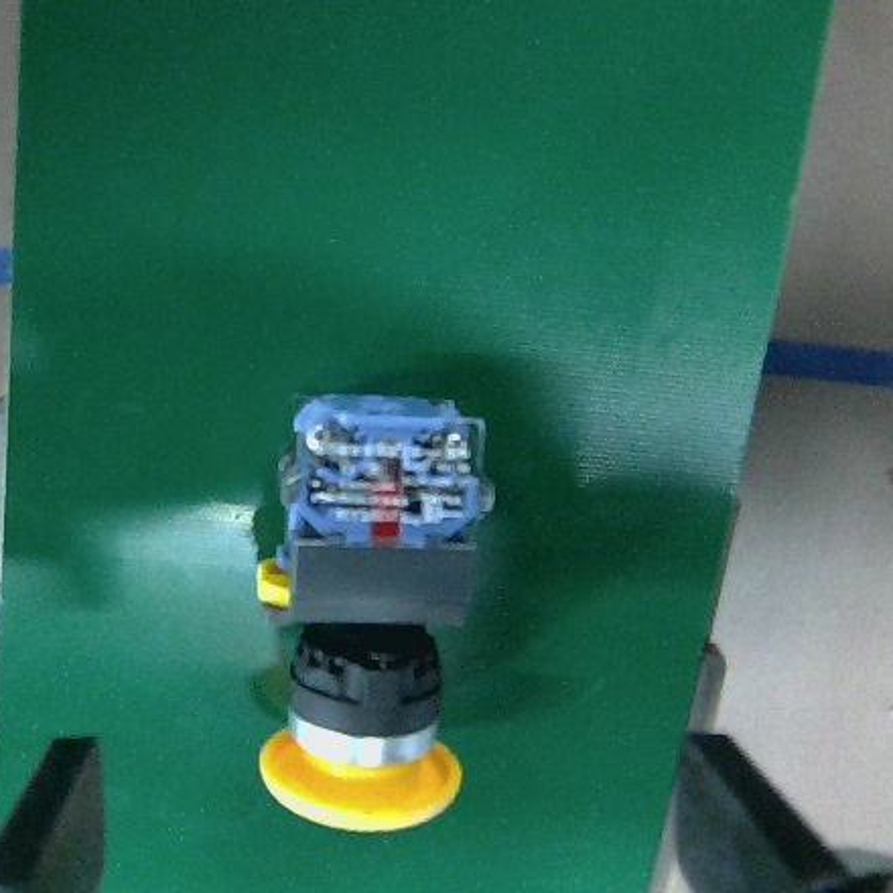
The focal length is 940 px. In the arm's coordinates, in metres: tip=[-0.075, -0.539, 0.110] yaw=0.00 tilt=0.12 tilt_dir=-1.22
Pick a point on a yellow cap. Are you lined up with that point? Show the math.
Yellow cap: pixel (339, 796)
Going straight down, the gripper lands at: (386, 717)
Gap right in the picture ≈ -0.009 m
Gap up in the picture ≈ -0.016 m
Picture right, in the arm's axes = (cos(yaw), sin(yaw)) = (cos(0.00), sin(0.00)) = (1.000, 0.000)
Picture up, in the arm's axes = (-sin(yaw), cos(yaw)) = (0.000, 1.000)
Move = gap right × picture right + gap up × picture up = -0.009 × (1.000, 0.000) + (-0.016) × (0.000, 1.000) = (-0.009, -0.016) m
New position = tip + move = (-0.075, -0.539) + (-0.009, -0.016) = (-0.084, -0.555) m
Length of the move = √((-0.009)² + (-0.016)²) = 0.018 m
Lined up (within 0.02 m)? 0.018 < 0.02, so yes
